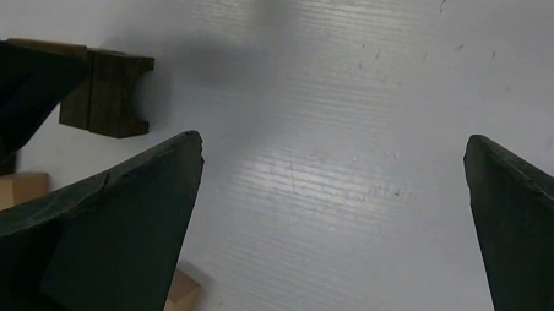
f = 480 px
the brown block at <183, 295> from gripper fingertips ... 0.259 meters
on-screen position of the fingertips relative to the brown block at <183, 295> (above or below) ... above
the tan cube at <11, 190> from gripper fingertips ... 0.357 meters
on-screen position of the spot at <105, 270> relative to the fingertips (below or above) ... below
